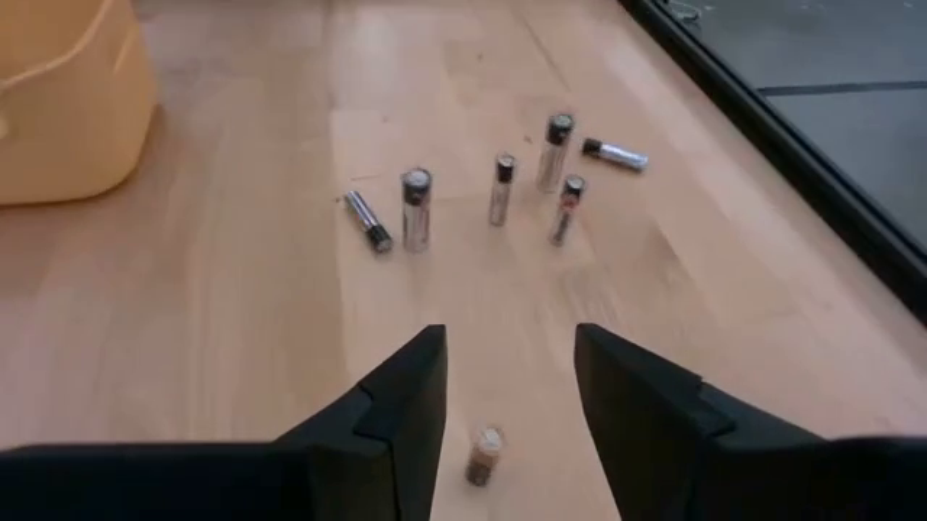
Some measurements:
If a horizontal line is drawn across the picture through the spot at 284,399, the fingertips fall above it.
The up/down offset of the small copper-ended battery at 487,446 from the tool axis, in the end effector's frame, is 5.3 centimeters down.
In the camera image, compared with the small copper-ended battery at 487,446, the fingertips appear higher.
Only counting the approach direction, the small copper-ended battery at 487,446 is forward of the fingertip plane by 2.4 centimeters.
